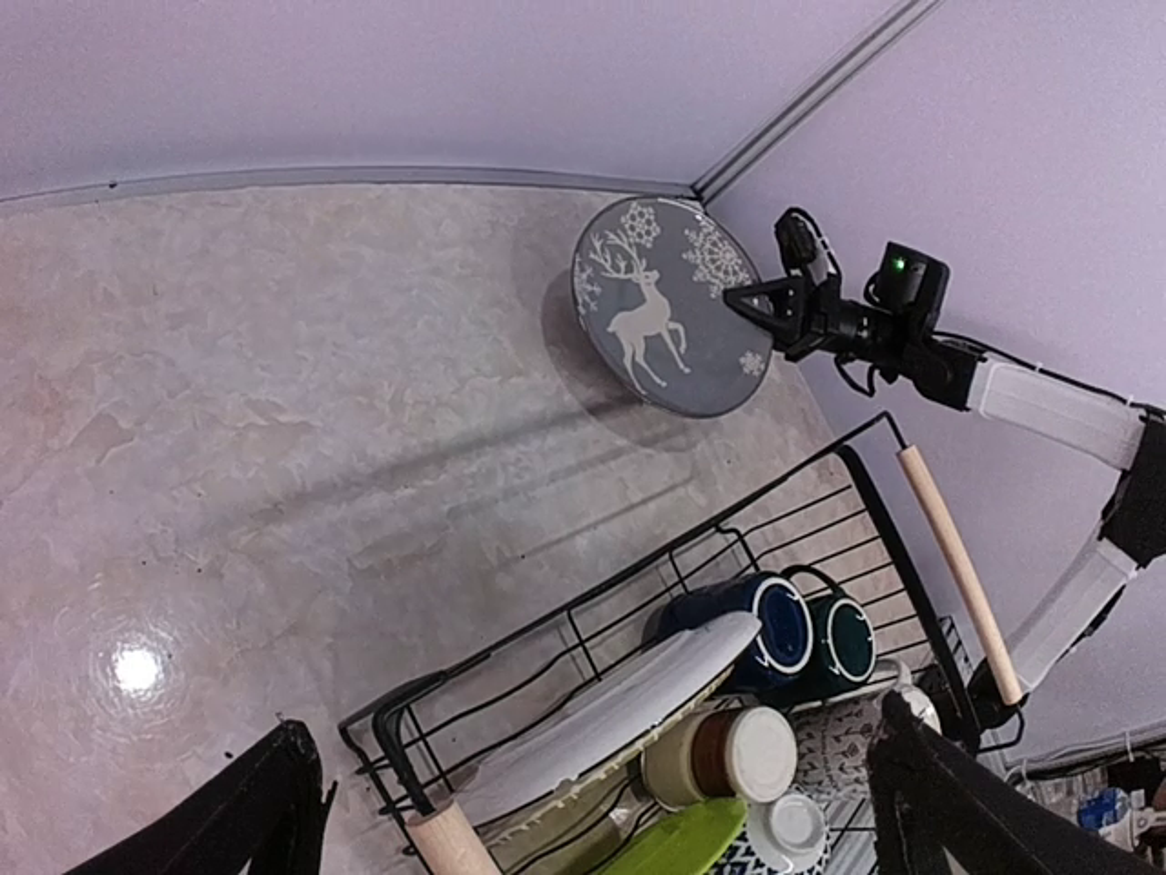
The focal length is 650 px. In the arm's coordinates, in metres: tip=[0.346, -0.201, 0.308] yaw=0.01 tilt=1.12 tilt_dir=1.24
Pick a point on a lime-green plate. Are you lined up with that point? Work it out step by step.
Lime-green plate: pixel (689, 839)
Going straight down, the gripper lands at: (289, 766)
Error right in the picture: about 0.222 m
Error up in the picture: about -0.036 m
Picture right, in the arm's axes = (cos(yaw), sin(yaw)) = (cos(0.01), sin(0.01)) = (1.000, 0.010)
Picture up, in the arm's axes = (-sin(yaw), cos(yaw)) = (-0.010, 1.000)
Move = error right * picture right + error up * picture up = 0.222 * (1.000, 0.010) + (-0.036) * (-0.010, 1.000) = (0.222, -0.034) m
Target = tip + move = (0.346, -0.201) + (0.222, -0.034) = (0.568, -0.235) m
Length of the move = sqrt(0.222^2 + (-0.034)^2) = 0.225 m
Lined up (within 0.02 m)? 0.225 >= 0.02, so no
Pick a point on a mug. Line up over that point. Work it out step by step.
Mug: pixel (775, 657)
Going straight down, the gripper lands at: (289, 766)
Error right in the picture: about 0.285 m
Error up in the picture: about 0.081 m
Picture right, in the arm's axes = (cos(yaw), sin(yaw)) = (cos(0.01), sin(0.01)) = (1.000, 0.010)
Picture up, in the arm's axes = (-sin(yaw), cos(yaw)) = (-0.010, 1.000)
Move = error right * picture right + error up * picture up = 0.285 * (1.000, 0.010) + 0.081 * (-0.010, 1.000) = (0.284, 0.084) m
Target = tip + move = (0.346, -0.201) + (0.284, 0.084) = (0.630, -0.117) m
Length of the move = sqrt(0.284^2 + 0.084^2) = 0.296 m
Lined up before moving (within 0.02 m)? 0.296 >= 0.02, so no
